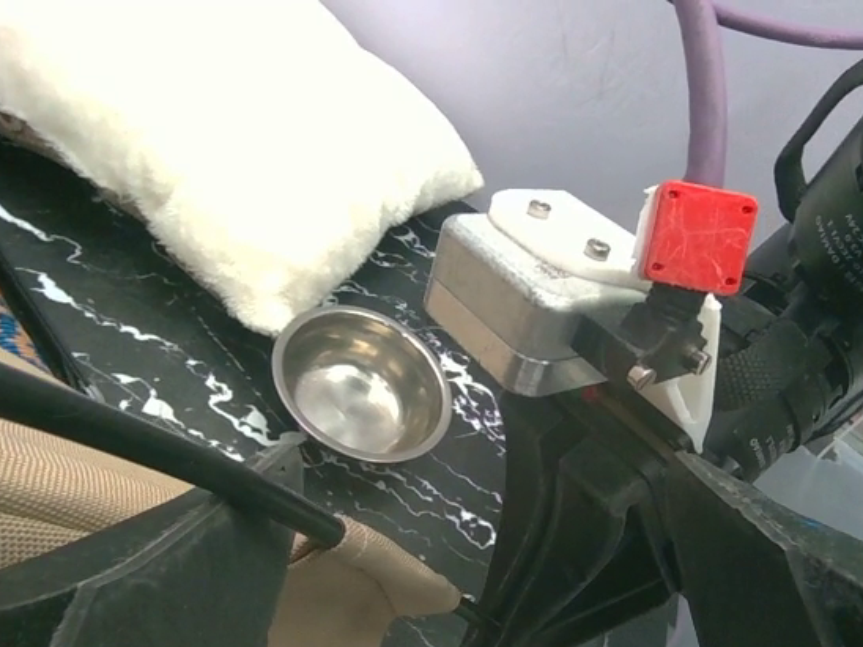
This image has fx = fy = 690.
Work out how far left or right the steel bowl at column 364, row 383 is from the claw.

left 9.8 centimetres

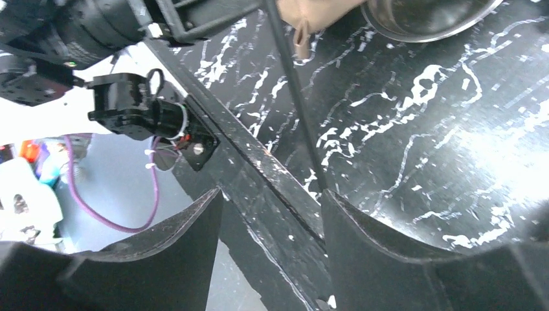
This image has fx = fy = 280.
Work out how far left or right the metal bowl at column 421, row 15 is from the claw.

right 16.2 centimetres

